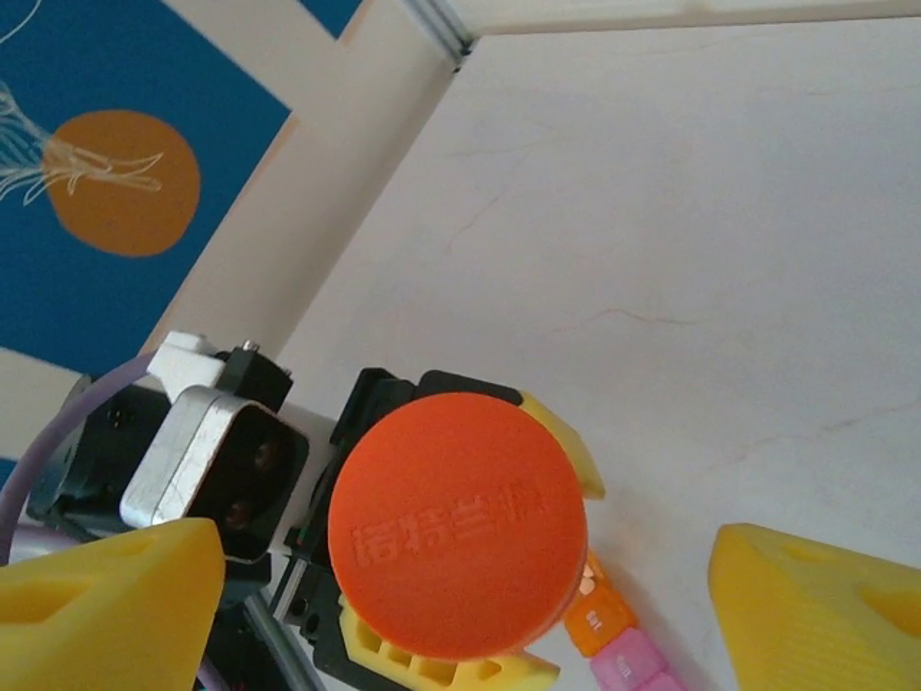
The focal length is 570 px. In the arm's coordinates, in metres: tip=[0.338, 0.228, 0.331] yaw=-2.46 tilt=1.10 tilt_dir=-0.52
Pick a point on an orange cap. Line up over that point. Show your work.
Orange cap: pixel (458, 533)
Spot straight below the gripper: (491, 554)
Offset right in the image ≈ -0.005 m
Offset up in the image ≈ 0.004 m
Image right, in the arm's axes = (cos(yaw), sin(yaw)) = (cos(-2.46), sin(-2.46)) = (-0.777, -0.630)
Image up, in the arm's axes = (-sin(yaw), cos(yaw)) = (0.630, -0.777)
Move = offset right × image right + offset up × image up = -0.005 × (-0.777, -0.630) + 0.004 × (0.630, -0.777) = (0.006, 0.000) m
Target = tip + move = (0.338, 0.228) + (0.006, 0.000) = (0.344, 0.228) m
Length of the move = √(0.006² + 0.000²) = 0.006 m
Lined up already (within 0.02 m)? 0.006 < 0.02, so yes
